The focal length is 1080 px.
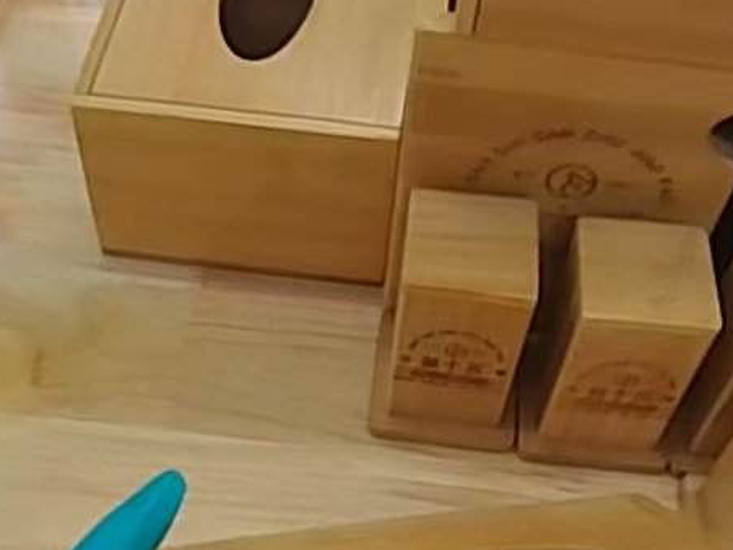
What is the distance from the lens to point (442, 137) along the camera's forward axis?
360mm

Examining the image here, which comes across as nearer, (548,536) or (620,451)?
(548,536)

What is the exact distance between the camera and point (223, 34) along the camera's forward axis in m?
0.414

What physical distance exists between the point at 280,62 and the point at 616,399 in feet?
0.565

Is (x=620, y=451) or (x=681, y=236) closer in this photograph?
(x=681, y=236)

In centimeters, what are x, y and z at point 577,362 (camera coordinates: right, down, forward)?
(7.0, 2.9, 36.2)

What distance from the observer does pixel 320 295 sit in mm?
448

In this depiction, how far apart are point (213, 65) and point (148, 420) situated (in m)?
0.135

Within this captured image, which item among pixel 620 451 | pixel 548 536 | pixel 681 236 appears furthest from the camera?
pixel 620 451

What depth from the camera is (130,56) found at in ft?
1.320

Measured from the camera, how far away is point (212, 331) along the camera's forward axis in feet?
1.427

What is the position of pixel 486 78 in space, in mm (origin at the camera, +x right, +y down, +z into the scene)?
(37, -61, 342)

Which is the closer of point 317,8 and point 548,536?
point 548,536

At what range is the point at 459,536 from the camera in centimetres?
29.8

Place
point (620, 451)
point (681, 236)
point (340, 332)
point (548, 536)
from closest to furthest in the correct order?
1. point (548, 536)
2. point (681, 236)
3. point (620, 451)
4. point (340, 332)

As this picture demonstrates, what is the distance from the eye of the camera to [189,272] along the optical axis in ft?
1.490

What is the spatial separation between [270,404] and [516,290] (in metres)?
0.116

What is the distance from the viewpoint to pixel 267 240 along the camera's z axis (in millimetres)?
441

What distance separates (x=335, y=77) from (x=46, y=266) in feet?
0.487

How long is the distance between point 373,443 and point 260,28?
0.539ft

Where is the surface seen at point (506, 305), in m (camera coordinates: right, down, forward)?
(0.045, 0.010, 0.350)

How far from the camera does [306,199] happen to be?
0.426m

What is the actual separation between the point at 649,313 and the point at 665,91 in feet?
0.224
